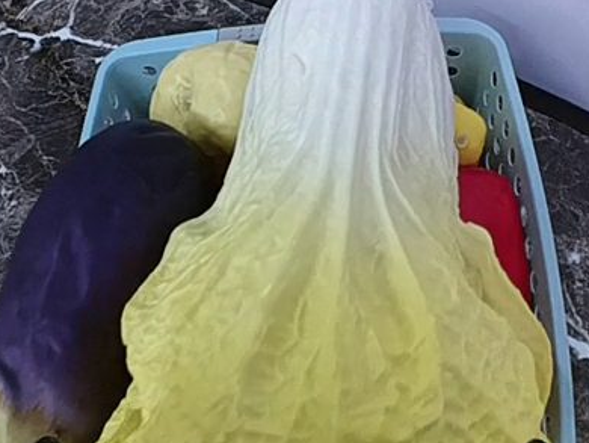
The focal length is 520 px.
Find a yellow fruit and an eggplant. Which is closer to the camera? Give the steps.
Yellow fruit: at (471, 129), depth ≈ 21.2 cm
Eggplant: at (55, 378), depth ≈ 13.8 cm
Comparison: 13.8 < 21.2
Closer: eggplant
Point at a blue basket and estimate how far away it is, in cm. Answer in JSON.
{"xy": [481, 68], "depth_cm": 24.9}
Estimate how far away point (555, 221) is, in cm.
27.9
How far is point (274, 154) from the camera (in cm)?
14.2
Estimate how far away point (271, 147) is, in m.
0.146
